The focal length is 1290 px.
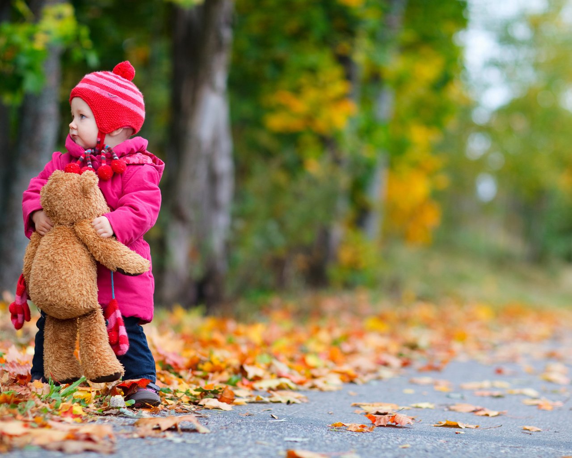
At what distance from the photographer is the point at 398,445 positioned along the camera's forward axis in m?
5.59

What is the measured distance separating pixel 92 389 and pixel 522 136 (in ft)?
168

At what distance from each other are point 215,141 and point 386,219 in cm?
2577

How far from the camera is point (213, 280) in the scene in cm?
1773

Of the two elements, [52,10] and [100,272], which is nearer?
[100,272]

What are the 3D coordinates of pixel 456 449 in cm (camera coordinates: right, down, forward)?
(75, 97, 567)

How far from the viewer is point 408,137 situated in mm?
32312

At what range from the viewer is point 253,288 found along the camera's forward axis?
1919cm

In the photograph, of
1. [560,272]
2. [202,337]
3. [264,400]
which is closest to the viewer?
[264,400]

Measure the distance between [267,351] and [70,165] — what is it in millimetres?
4925

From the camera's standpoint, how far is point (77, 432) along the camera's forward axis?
4812mm

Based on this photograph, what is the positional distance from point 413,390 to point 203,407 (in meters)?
3.15

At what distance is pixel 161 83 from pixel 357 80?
159 inches

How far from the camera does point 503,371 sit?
12047 mm

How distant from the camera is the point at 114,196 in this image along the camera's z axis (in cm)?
628

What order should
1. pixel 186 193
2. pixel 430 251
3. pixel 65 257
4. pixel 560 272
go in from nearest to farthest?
pixel 65 257
pixel 186 193
pixel 430 251
pixel 560 272

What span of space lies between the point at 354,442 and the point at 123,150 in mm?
1871

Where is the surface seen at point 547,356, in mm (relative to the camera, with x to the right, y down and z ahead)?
(3040, 1480, 14992)

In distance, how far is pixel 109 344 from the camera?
6.11 metres

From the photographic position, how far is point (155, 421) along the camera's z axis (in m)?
5.38

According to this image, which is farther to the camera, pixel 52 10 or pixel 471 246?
pixel 471 246

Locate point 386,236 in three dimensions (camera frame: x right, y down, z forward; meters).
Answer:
(2.60, 0.19, 33.25)

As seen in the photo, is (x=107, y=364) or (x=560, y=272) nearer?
(x=107, y=364)
